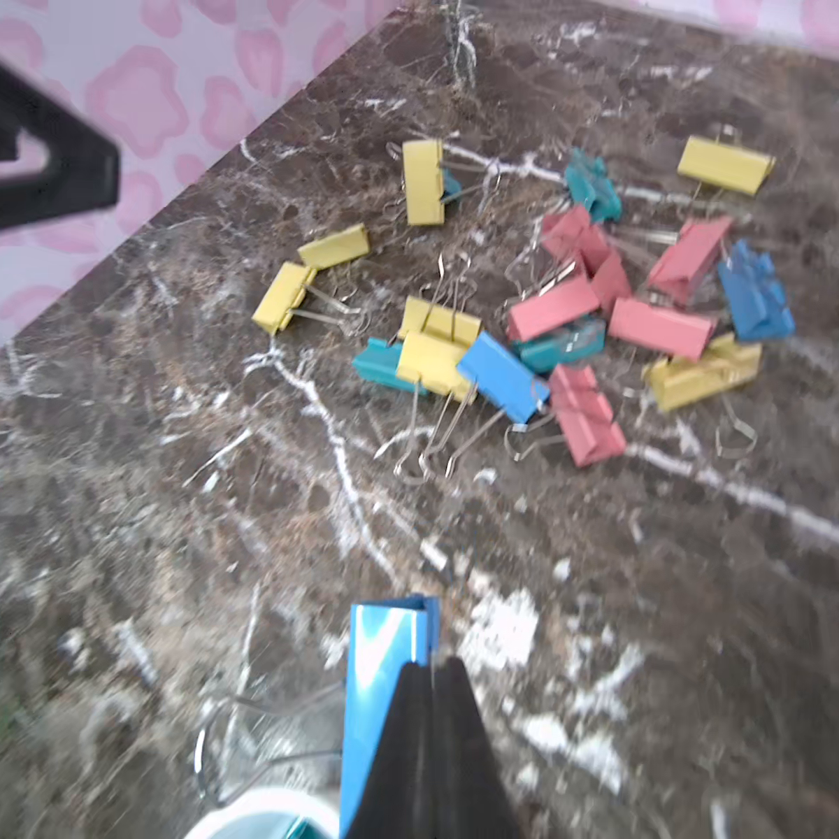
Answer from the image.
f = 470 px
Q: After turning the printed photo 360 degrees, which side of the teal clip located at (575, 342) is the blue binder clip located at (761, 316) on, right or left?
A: right
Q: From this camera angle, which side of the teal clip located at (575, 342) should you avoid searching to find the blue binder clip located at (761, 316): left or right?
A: left
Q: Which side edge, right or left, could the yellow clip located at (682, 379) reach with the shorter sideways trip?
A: right
